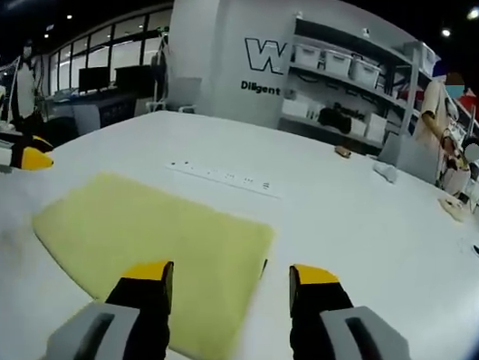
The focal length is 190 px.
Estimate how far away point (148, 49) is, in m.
2.812
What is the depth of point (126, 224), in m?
0.256
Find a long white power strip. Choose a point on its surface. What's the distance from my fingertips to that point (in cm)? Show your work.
Where the fingertips would meet: at (238, 257), depth: about 12.8 cm
Long white power strip: at (264, 187), depth: about 41.0 cm
Forward = object depth - fingertip depth = 41.0 - 12.8 = 28.2 cm
Right of the fingertips: about 8.0 cm
Down from the fingertips: about -3.7 cm
Straight-line distance = sqrt(forward^2 + right^2 + down^2) = sqrt(28.2^2 + 8.0^2 + (-3.7)^2) = 29.5 cm
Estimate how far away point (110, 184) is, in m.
0.344
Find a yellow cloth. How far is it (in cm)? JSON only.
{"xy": [114, 223], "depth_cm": 25.2}
